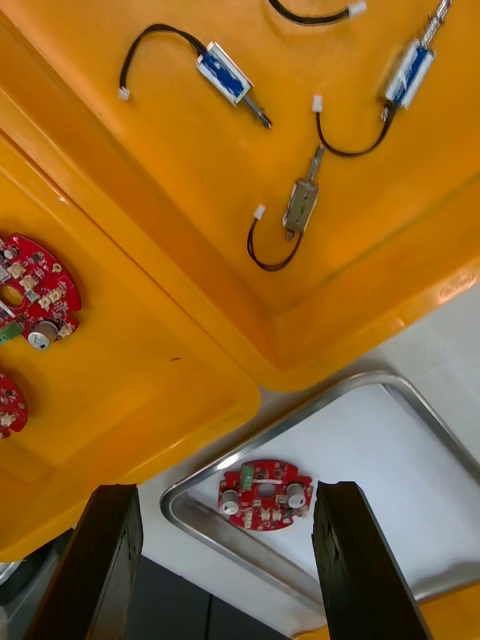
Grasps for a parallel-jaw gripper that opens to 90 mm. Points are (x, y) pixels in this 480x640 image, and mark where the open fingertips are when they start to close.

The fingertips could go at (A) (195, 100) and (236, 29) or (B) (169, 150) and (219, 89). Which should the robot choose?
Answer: A

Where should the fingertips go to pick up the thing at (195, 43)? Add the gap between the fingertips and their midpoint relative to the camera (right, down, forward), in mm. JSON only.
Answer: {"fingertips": [[204, 104], [250, 50]], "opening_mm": 37, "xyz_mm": [-2, -131, 220]}

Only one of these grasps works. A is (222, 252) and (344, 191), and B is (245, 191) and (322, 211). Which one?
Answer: B

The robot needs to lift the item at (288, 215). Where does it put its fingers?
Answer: [[240, 197], [323, 215]]

